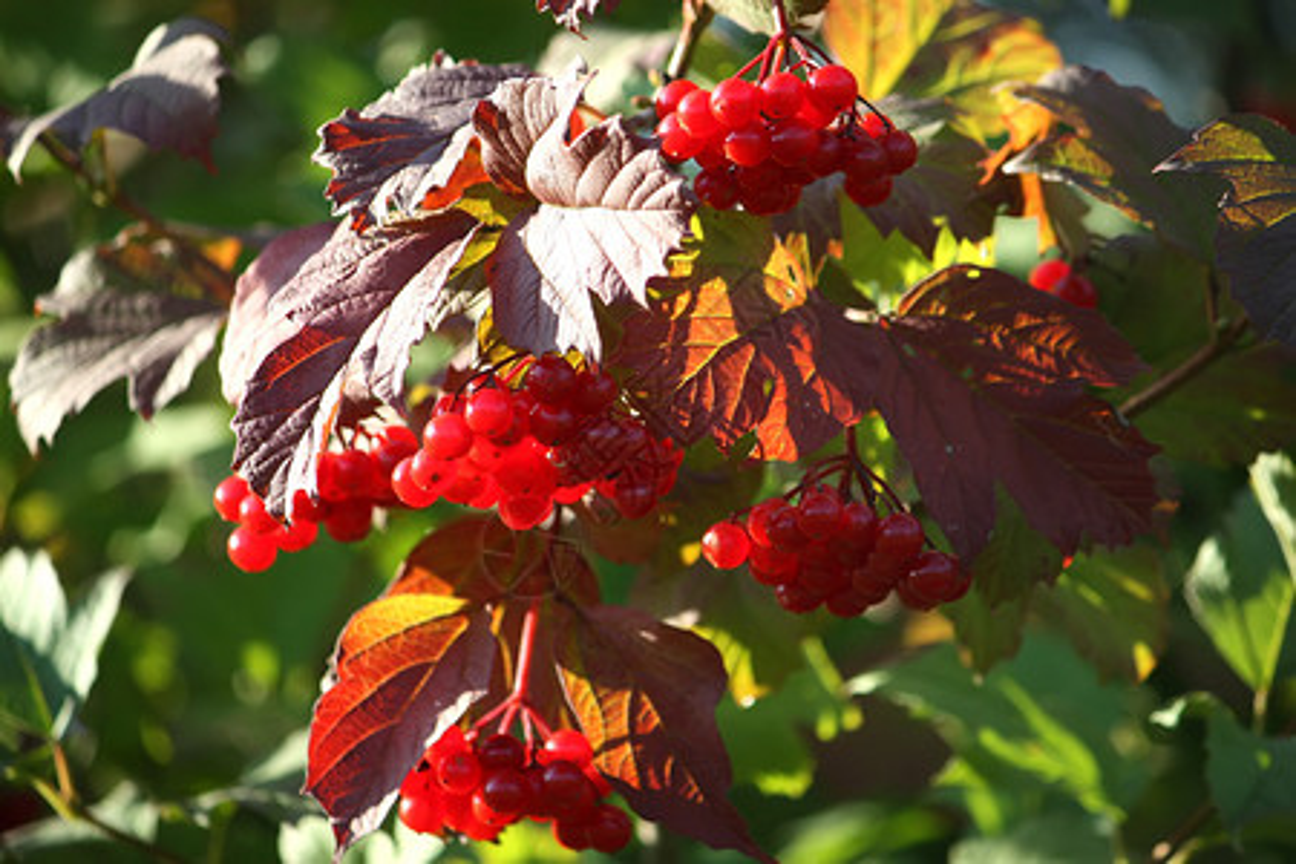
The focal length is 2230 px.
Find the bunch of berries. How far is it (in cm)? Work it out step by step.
Pixel: (537, 447)
Edge pixels: (396, 468), (672, 444)
Apparent size = sqrt((672 - 396)^2 + (468 - 444)^2) = 277 px
Real size ≈ 5.2 cm
Depth = focal length * real size / apparent size = 2230 * 5.2 / 277 = 41.9 cm
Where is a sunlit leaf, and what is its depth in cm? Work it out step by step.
Pixel: (574, 214)
Edge pixels: (557, 79), (588, 355)
Apparent size = sqrt((588 - 557)^2 + (355 - 79)^2) = 278 px
Real size ≈ 5.0 cm
Depth = focal length * real size / apparent size = 2230 * 5.0 / 278 = 40.1 cm
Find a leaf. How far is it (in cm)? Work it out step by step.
Pixel: (341, 344)
Edge pixels: (246, 476), (447, 211)
Apparent size = sqrt((447 - 246)^2 + (476 - 211)^2) = 333 px
Real size ≈ 6.2 cm
Depth = focal length * real size / apparent size = 2230 * 6.2 / 333 = 41.5 cm
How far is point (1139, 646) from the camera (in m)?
0.538
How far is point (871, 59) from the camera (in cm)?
51.4
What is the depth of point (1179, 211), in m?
0.478
